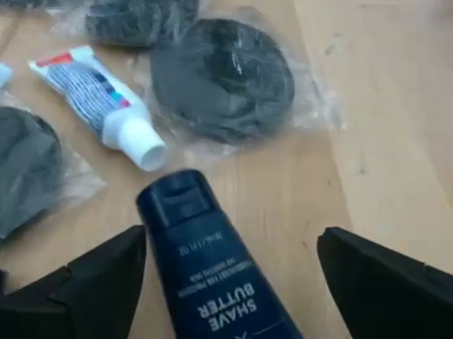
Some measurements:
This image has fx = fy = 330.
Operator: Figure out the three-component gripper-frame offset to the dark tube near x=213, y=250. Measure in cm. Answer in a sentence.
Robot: It needs 0.6cm left, 0.0cm down and 0.6cm back.
